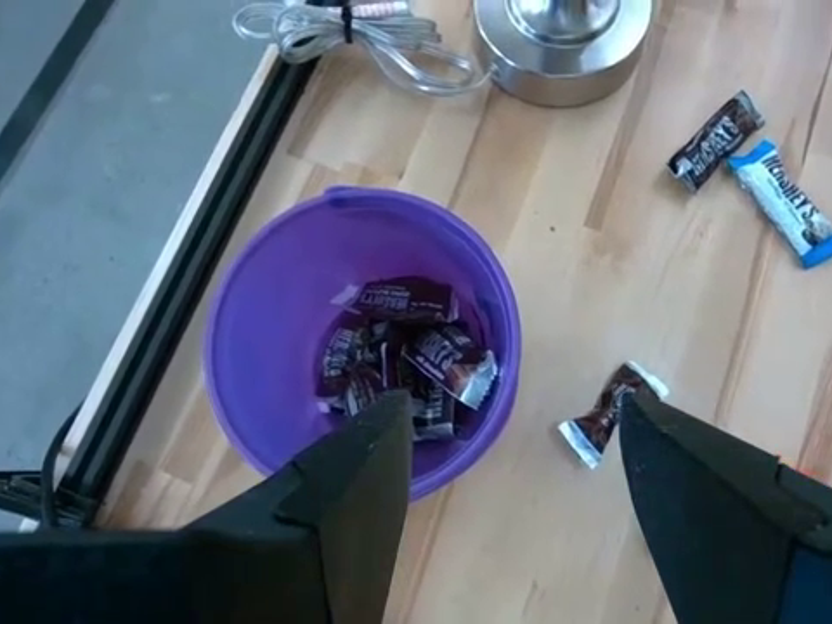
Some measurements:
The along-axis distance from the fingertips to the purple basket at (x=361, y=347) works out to 22.5 cm.
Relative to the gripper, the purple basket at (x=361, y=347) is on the left.
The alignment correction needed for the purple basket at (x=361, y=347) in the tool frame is 7.7 cm to the left and 8.1 cm down.
